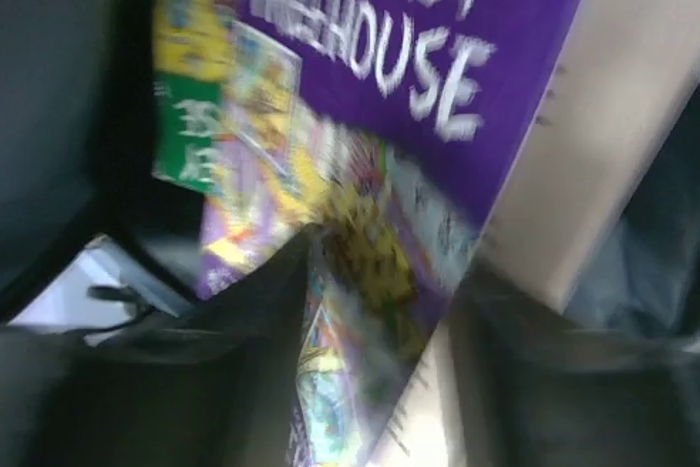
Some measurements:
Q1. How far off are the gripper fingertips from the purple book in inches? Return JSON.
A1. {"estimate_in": 1.4}

